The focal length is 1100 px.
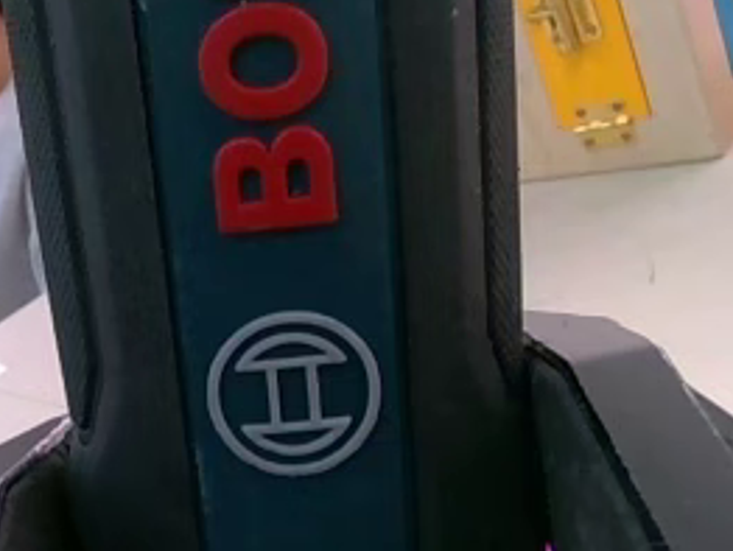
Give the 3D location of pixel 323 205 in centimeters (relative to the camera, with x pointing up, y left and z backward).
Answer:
(0.4, 0.3, -6.9)

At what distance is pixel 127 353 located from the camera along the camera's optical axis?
0.235 feet

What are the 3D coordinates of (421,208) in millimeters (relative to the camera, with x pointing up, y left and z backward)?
(4, -3, -71)

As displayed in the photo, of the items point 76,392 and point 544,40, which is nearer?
point 76,392

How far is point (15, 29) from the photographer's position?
72 mm

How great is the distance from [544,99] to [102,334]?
50.3 centimetres

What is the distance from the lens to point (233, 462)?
73 millimetres

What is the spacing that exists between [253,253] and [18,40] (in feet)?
0.07

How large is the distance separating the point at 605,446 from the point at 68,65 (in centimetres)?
4.1

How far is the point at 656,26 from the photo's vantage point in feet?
1.69

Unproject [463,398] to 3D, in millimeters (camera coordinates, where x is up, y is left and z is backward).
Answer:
(-8, -6, -75)

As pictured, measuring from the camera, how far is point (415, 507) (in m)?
0.07

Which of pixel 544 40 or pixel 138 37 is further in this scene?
pixel 544 40

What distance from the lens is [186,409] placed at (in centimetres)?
7.2

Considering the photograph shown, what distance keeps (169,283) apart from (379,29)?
2.0cm

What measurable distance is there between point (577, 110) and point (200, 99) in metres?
0.50

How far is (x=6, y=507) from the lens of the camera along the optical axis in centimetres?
7.2

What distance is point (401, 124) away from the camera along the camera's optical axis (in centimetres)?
7.0

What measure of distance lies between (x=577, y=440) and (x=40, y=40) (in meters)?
0.04

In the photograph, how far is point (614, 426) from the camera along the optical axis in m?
0.07

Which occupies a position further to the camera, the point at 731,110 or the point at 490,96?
the point at 731,110
